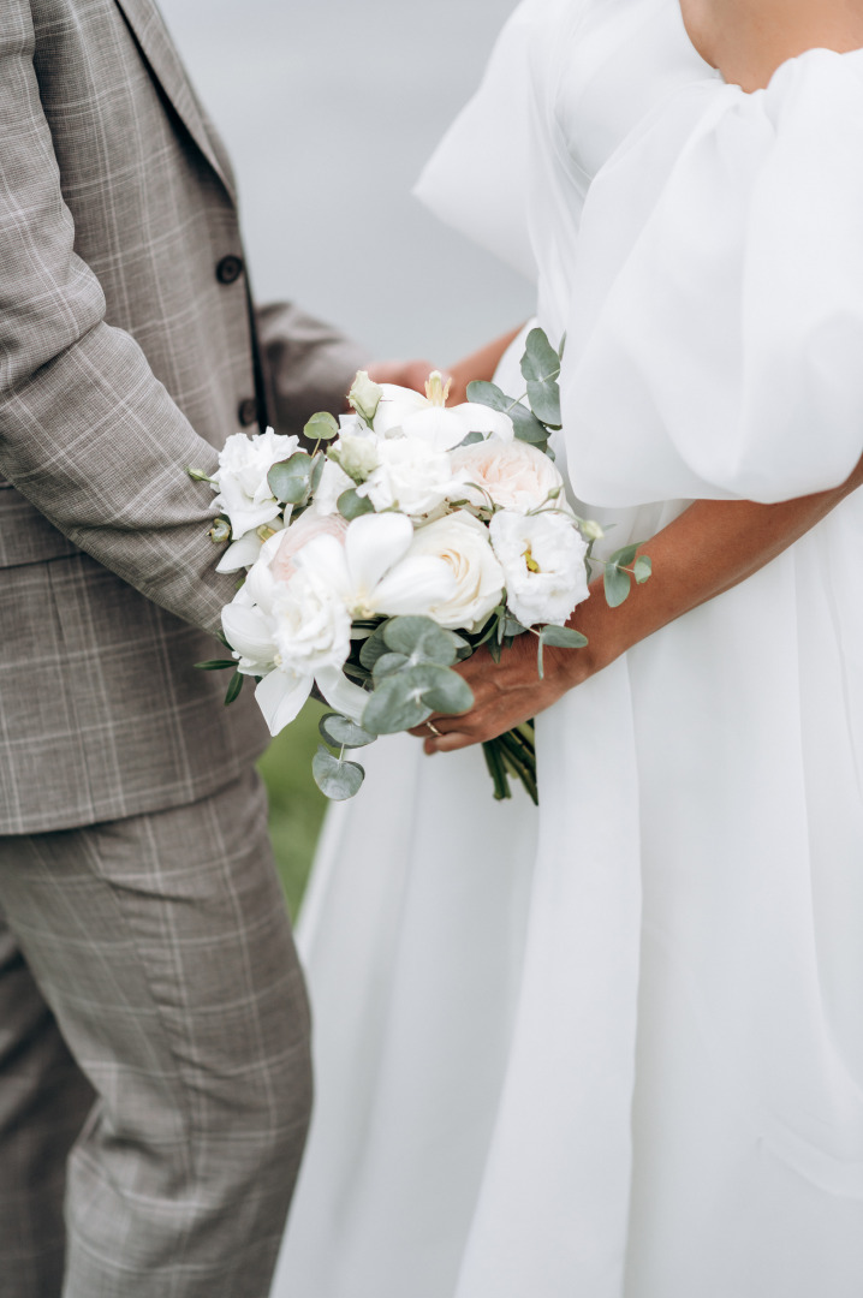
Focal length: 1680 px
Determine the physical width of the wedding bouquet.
11.0 in
